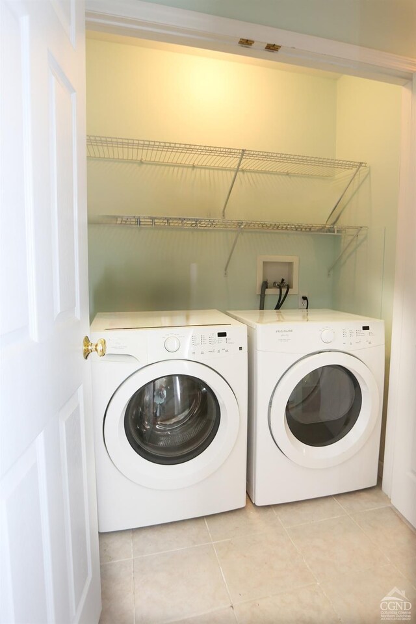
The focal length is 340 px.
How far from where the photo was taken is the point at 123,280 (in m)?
2.11

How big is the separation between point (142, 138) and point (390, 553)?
2.46 meters

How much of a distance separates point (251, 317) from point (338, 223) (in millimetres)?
1131

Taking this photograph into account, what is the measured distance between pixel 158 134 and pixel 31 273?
180cm

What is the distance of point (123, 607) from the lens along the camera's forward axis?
1199 millimetres

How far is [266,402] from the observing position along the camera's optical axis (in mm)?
1582

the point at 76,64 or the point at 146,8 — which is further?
the point at 146,8

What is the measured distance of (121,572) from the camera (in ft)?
4.39

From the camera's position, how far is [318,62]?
1517 millimetres

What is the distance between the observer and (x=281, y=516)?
1.64 m

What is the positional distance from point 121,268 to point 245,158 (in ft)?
3.53

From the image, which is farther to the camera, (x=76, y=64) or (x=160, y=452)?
(x=160, y=452)

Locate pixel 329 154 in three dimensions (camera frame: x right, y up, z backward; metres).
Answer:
(0.86, 1.11, -2.38)

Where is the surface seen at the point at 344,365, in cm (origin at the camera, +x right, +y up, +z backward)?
(65, -26, -163)

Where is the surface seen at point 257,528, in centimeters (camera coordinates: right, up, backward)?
(23, -100, -156)

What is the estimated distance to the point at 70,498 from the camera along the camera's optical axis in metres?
0.84

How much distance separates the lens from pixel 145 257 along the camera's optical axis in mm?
2139

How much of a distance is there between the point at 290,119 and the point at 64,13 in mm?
1854

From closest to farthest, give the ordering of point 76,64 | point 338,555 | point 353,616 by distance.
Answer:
point 76,64 < point 353,616 < point 338,555

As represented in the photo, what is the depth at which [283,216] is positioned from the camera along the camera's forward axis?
2.35 meters

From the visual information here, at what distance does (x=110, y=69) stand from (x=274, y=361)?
1911mm

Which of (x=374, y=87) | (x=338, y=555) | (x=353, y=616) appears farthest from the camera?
(x=374, y=87)

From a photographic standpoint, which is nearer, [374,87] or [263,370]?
[263,370]
